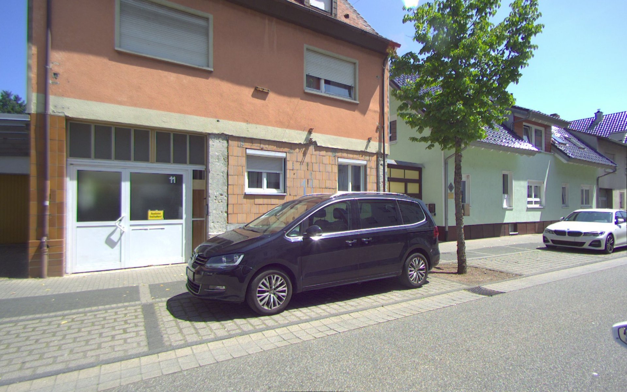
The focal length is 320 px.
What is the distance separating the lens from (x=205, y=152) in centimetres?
841

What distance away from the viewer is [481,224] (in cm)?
1509

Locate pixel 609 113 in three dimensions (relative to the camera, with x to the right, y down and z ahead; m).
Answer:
(31.10, -8.60, 34.06)

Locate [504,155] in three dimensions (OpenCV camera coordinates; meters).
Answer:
(9.48, -2.07, 16.20)

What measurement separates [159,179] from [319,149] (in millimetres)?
4726

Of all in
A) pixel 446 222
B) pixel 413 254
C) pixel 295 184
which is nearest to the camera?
pixel 413 254

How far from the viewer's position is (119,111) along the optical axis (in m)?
7.28

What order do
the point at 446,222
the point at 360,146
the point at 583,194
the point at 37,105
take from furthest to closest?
the point at 583,194 > the point at 446,222 > the point at 360,146 > the point at 37,105

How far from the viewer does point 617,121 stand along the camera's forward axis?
107 feet

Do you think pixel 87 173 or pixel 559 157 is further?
pixel 559 157

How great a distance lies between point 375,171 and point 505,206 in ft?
28.9

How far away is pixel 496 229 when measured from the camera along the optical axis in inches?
619

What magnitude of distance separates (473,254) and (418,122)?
4842 mm

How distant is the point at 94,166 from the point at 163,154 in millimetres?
1457

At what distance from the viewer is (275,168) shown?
9.50 metres

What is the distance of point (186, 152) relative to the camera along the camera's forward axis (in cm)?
832

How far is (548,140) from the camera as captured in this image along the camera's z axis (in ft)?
62.1

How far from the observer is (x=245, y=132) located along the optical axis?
29.1 feet

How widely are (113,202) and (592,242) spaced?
1420 cm

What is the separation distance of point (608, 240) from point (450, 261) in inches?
264

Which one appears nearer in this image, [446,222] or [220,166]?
[220,166]

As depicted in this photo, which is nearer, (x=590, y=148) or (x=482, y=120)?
(x=482, y=120)

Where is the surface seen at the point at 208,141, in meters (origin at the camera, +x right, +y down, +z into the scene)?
(-2.80, -1.40, 8.35)
